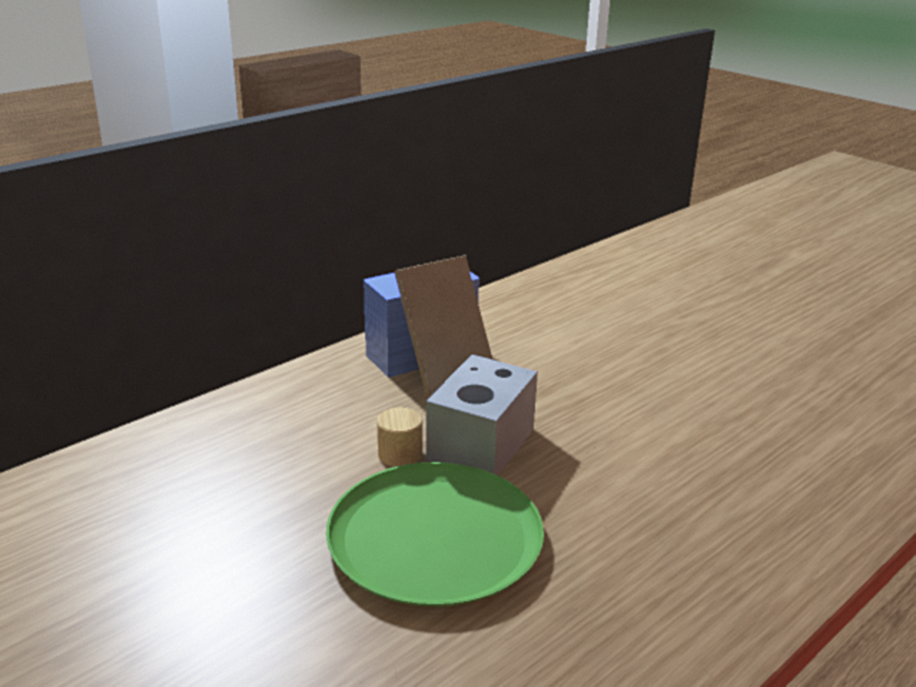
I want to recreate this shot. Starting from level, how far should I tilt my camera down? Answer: 29°
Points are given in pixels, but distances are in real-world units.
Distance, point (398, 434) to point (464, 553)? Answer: 127 millimetres
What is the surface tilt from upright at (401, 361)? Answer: 0°
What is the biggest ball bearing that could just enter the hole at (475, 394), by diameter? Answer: 32 millimetres
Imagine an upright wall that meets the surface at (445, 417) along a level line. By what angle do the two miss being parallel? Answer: 0°
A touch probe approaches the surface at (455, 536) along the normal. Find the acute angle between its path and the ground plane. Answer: 90°
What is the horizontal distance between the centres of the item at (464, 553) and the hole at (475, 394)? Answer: 119 millimetres
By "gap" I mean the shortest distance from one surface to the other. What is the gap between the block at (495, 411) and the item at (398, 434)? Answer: 4 millimetres
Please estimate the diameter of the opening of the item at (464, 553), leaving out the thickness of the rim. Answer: 160 millimetres
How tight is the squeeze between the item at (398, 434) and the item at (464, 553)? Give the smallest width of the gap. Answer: 14 millimetres
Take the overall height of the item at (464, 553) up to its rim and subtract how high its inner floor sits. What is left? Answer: 10 millimetres
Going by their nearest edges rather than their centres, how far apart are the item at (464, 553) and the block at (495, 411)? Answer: 6 millimetres
